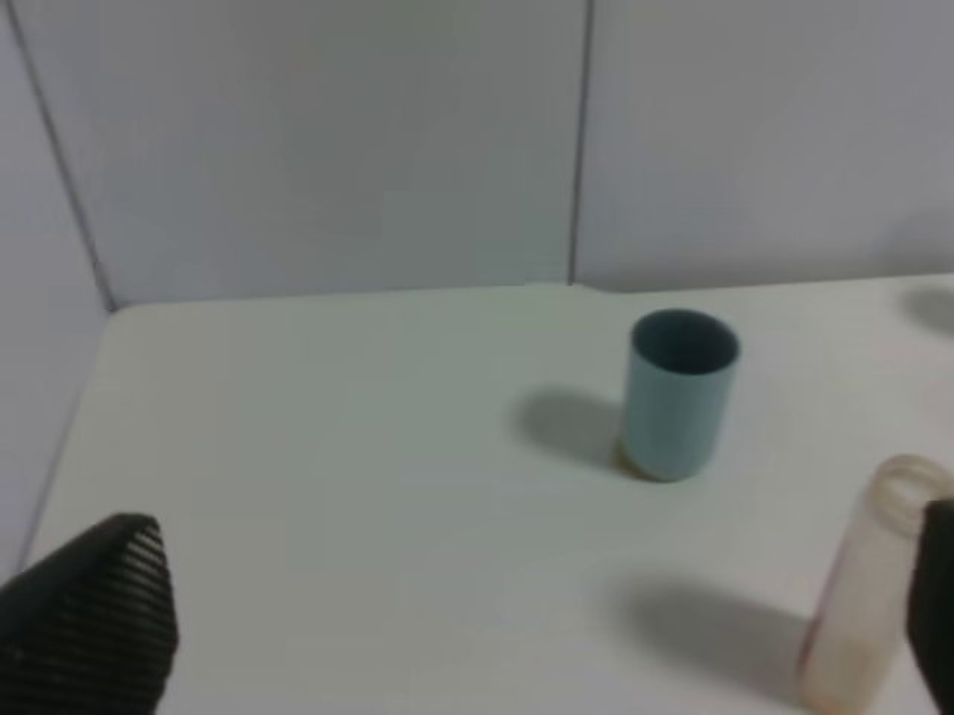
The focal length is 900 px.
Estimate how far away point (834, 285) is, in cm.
82.3
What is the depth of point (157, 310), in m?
0.773
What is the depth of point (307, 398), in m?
0.671
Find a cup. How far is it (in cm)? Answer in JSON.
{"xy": [678, 393], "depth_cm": 53.5}
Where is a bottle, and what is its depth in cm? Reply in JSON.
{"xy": [865, 598], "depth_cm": 41.6}
